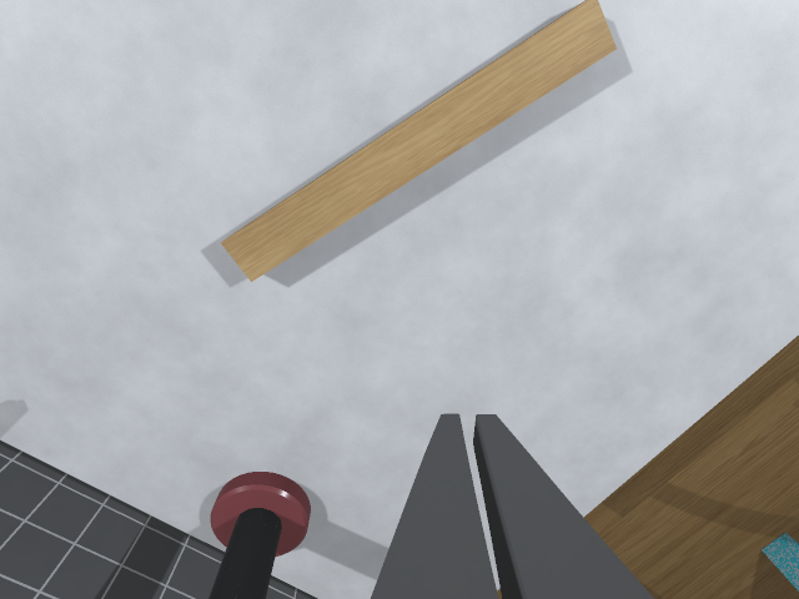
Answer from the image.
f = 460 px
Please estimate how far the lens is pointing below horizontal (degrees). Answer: 69 degrees
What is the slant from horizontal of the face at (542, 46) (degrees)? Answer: 0 degrees
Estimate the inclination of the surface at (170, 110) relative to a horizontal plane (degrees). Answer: 0 degrees
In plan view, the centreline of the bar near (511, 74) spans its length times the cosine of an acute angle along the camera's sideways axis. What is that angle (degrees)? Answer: 32 degrees
